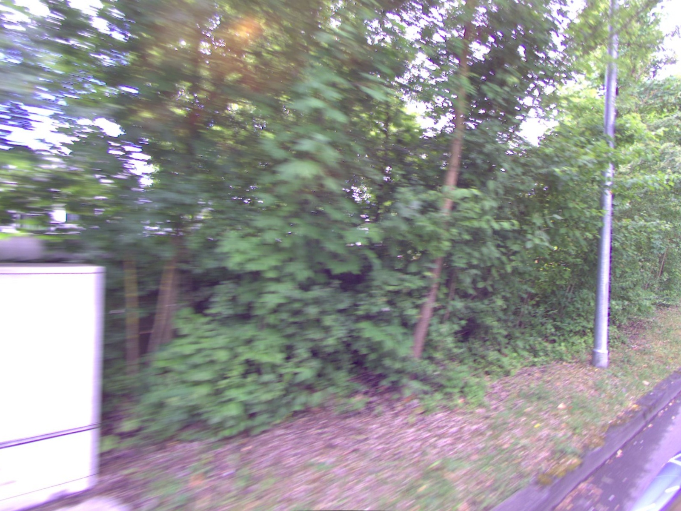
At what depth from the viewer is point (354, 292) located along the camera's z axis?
12.2 feet

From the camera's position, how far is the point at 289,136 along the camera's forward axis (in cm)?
278

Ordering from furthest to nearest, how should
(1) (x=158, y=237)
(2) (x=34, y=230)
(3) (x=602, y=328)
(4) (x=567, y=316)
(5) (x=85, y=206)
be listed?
(3) (x=602, y=328) > (4) (x=567, y=316) > (1) (x=158, y=237) > (5) (x=85, y=206) > (2) (x=34, y=230)

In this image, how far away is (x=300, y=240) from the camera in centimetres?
300

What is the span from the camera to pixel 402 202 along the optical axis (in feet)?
9.50

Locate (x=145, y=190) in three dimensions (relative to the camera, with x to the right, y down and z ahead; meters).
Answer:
(-1.38, -0.44, 3.01)

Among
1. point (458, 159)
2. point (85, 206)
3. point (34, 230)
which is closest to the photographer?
point (34, 230)

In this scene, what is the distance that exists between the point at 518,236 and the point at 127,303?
12.4 ft

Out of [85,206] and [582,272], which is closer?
[85,206]

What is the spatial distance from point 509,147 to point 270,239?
7.58ft

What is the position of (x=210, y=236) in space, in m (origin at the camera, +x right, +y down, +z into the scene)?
(-0.95, -0.13, 3.10)

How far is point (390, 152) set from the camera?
4055 millimetres

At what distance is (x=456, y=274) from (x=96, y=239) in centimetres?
288

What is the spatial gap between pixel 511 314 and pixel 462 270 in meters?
2.36

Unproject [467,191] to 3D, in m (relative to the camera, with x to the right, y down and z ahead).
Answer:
(0.94, -0.45, 3.09)

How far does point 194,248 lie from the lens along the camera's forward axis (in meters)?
3.15

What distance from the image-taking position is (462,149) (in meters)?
3.73

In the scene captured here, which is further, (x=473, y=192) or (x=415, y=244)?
(x=415, y=244)

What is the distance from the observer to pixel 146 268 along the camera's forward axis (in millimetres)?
3180

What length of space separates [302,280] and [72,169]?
172 centimetres

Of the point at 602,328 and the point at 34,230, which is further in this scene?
the point at 602,328

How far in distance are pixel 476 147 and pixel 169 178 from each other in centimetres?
238

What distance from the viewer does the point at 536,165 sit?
393cm
